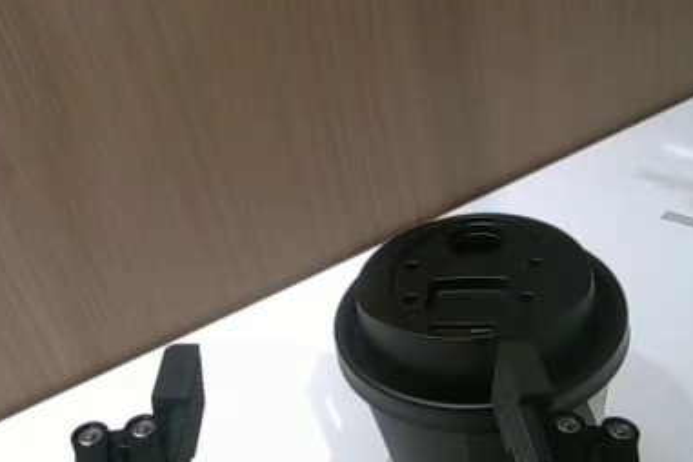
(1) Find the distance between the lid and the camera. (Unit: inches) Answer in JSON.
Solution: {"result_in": 8.3}
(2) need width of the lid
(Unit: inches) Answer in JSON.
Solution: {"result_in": 3.2}
